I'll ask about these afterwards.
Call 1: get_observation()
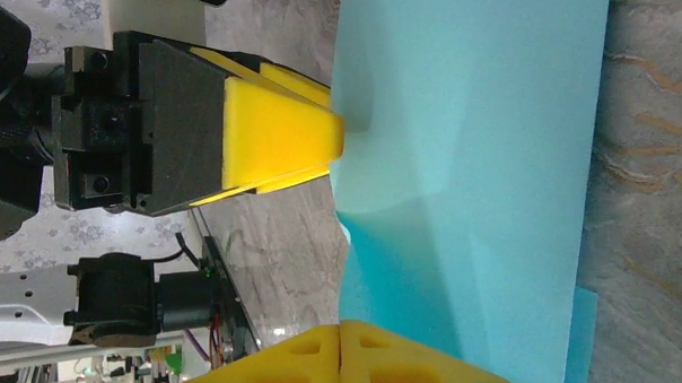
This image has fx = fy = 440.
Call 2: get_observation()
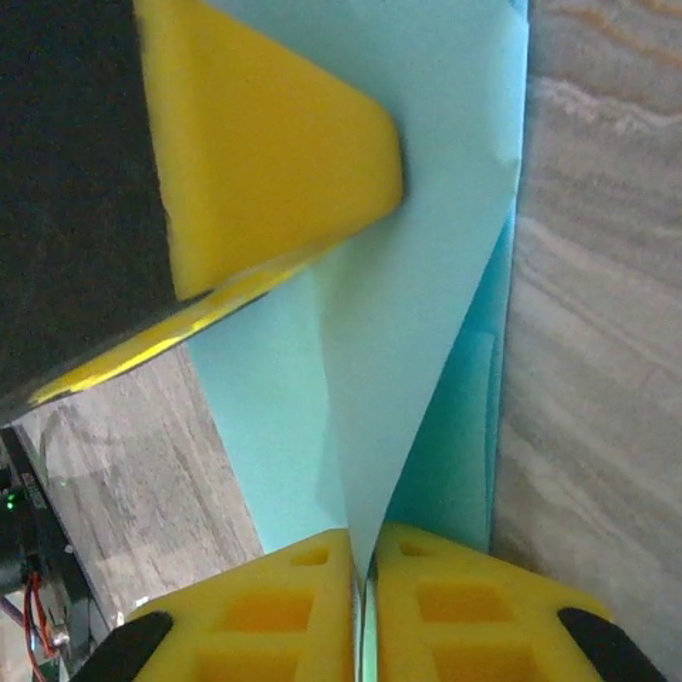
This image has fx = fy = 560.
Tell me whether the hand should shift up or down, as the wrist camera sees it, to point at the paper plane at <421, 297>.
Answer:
Up.
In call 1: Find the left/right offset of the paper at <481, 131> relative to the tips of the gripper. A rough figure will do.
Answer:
4 cm to the right.
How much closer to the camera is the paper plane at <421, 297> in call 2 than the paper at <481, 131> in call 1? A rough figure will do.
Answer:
3 cm.
